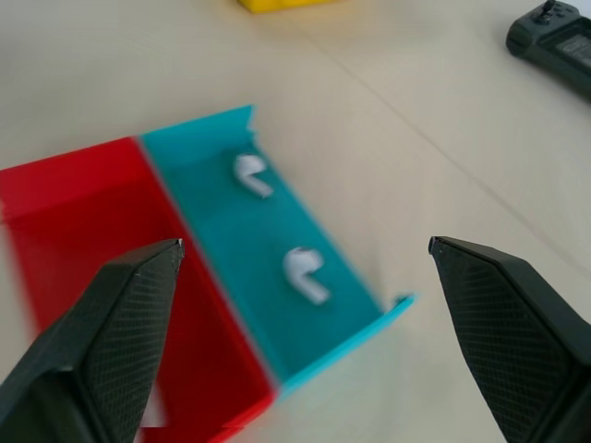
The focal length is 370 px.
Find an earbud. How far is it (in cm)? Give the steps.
Pixel: (302, 262)
Endpoints: (300, 248), (310, 301)
Span in the image = sqrt((310 - 300)^2 + (301 - 248)^2) = 54 px
Physical span: about 3.2 cm
Distance = focal length * physical span / span in the image = 370 * 3.2 / 54 = 21.9 cm
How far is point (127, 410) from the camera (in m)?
0.067
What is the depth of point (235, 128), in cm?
25.9
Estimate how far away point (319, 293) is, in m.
0.201
